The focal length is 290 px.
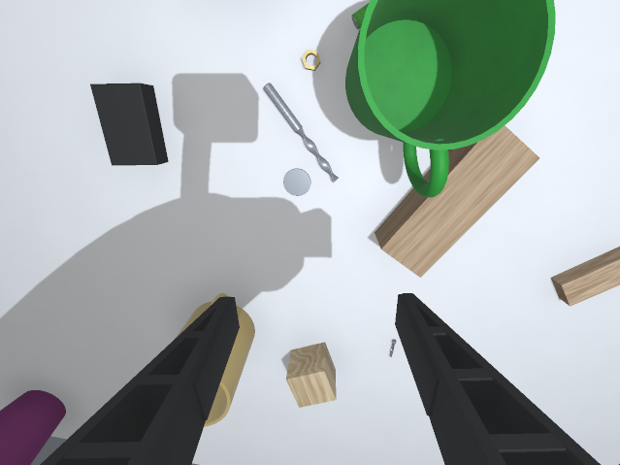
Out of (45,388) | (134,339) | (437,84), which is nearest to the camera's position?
(437,84)

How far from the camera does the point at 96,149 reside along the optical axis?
0.27 meters

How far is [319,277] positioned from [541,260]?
221mm

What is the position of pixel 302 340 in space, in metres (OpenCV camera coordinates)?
(-0.007, 0.122, 0.336)

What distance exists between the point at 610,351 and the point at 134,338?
540 mm

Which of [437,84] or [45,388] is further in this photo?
[45,388]

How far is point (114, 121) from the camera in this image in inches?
9.57

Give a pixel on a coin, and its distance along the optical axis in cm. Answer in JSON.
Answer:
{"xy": [297, 182], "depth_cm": 26.9}

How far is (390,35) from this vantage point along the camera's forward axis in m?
0.22

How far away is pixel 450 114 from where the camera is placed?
20.8 cm

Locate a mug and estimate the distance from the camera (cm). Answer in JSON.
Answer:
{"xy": [448, 59], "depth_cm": 22.4}

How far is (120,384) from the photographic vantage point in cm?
37.8

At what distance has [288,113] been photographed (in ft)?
0.80

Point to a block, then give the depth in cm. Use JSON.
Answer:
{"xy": [458, 203], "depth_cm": 22.8}

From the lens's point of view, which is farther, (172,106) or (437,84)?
(172,106)

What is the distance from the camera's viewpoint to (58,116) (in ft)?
0.87

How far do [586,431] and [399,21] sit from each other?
52.1 cm

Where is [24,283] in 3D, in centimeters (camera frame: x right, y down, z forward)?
(-30.6, 5.5, 33.1)

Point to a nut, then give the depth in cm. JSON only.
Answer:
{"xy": [305, 58], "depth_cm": 22.9}

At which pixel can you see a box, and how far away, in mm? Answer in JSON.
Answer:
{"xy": [130, 123], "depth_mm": 243}

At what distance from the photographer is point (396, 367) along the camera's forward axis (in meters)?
0.34

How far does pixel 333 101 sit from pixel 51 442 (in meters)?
2.45
